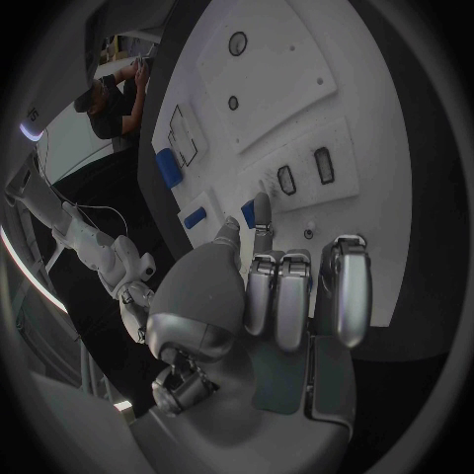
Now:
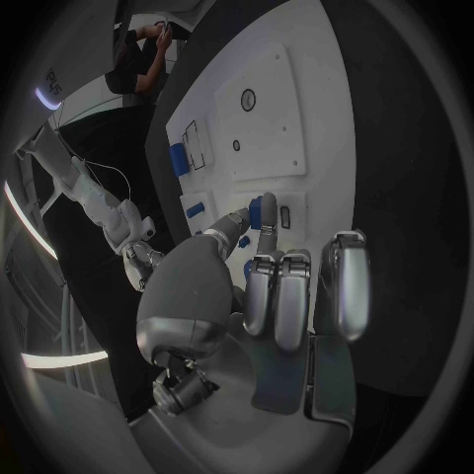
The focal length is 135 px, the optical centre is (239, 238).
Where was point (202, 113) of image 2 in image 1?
[186, 98]
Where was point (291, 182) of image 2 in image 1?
[319, 114]
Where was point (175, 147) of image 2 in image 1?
[162, 153]
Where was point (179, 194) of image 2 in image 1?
[176, 211]
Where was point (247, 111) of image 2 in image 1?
[238, 55]
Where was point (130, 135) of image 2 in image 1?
[125, 178]
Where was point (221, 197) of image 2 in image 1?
[225, 189]
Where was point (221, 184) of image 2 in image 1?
[222, 170]
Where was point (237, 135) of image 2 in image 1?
[232, 90]
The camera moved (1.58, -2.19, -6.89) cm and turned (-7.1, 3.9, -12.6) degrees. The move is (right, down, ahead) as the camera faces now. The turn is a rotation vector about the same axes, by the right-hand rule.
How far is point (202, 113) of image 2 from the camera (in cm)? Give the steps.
Match in image 1: (186, 98)
Lens distortion: too large to triangulate
Depth by eye ≈ 19.1 cm
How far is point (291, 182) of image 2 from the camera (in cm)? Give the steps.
Match in image 1: (319, 114)
Lens distortion: too large to triangulate
Depth by eye ≈ 14.3 cm
